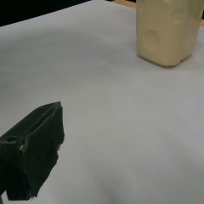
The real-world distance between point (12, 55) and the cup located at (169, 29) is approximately 0.298 metres.
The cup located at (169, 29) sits 0.244 metres from the camera.
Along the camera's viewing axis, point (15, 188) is 0.068 metres out.
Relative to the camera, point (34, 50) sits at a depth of 0.386 metres.
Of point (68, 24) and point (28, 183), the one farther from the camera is point (68, 24).
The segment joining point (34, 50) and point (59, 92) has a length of 0.158 metres.
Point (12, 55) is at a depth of 0.379 metres.
